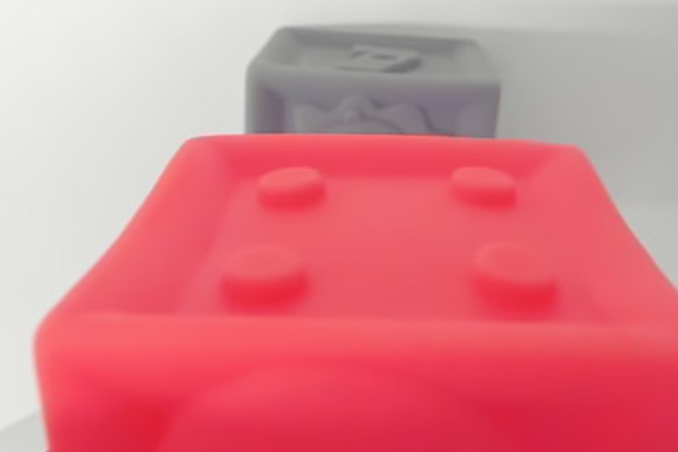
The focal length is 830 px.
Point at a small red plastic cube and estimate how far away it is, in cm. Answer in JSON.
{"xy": [315, 415], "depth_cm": 6.8}
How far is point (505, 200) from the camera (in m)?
0.093
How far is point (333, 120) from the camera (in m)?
0.176
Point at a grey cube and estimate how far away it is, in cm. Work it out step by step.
Pixel: (318, 79)
Opposite edges: (248, 79), (499, 84)
Size in pixels = √((499 - 248)² + (84 - 79)²) = 251 px
Real size ≈ 5.2 cm
Distance from the camera = focal length · real size / size in pixels = 830 · 5.2 / 251 = 17.2 cm
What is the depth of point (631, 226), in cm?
23.9
